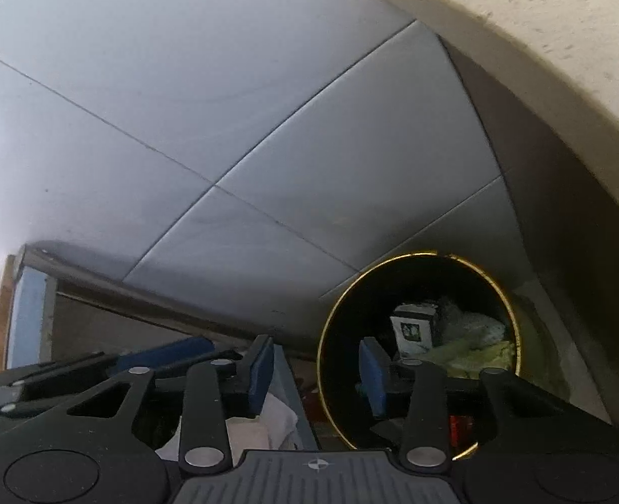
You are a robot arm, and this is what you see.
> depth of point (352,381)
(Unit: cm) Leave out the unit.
44.2
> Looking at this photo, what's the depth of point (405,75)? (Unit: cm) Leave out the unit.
28.1
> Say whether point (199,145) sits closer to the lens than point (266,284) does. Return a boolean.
True
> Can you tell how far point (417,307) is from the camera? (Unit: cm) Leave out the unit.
43.6
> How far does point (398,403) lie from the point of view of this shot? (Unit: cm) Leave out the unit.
8.5
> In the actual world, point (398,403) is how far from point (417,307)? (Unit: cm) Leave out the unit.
36.8
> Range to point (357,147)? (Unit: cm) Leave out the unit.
33.4
